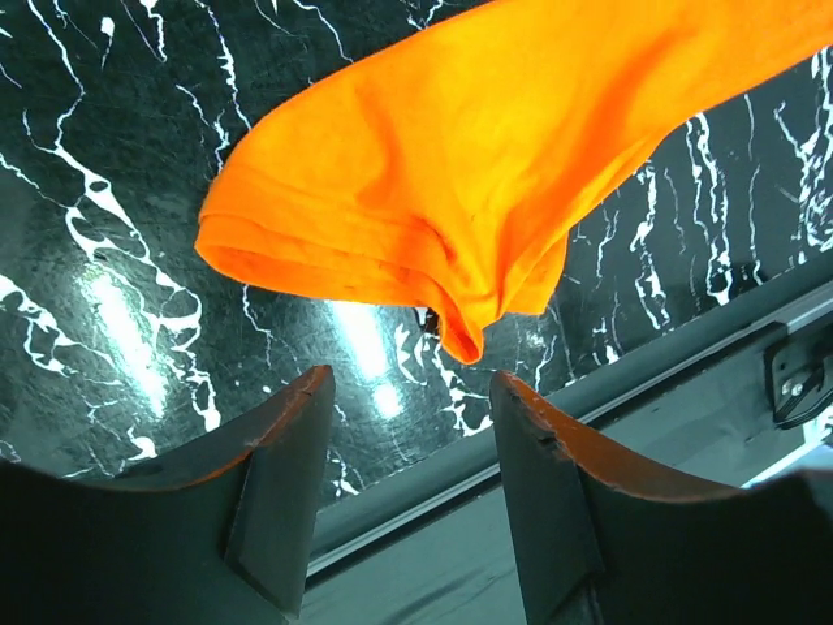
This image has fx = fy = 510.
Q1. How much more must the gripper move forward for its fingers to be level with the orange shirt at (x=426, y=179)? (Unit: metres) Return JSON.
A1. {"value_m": 0.121}

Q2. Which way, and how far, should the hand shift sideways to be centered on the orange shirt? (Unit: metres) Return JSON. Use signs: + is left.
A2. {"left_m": -0.005}

